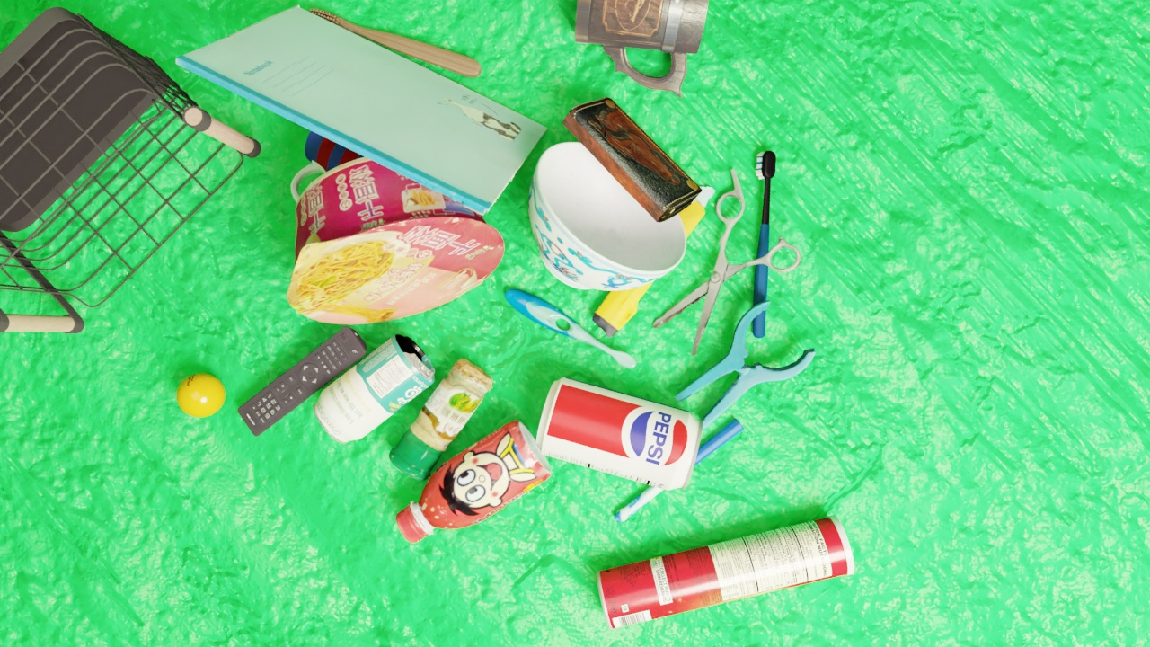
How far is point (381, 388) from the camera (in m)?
0.704
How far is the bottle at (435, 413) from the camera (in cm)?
73.6
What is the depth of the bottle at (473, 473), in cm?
72.4
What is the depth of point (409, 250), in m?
0.646
